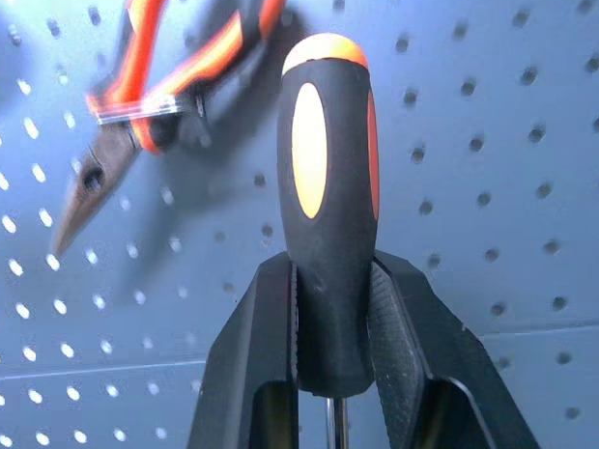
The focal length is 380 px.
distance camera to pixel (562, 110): 15.9 centimetres
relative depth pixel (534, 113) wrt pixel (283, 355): 9.8 centimetres
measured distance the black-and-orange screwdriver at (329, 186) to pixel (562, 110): 13.7 centimetres
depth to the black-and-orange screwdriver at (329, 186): 8.0 centimetres
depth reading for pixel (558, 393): 17.3 centimetres
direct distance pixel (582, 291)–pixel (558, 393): 4.9 centimetres
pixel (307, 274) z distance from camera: 8.3 centimetres
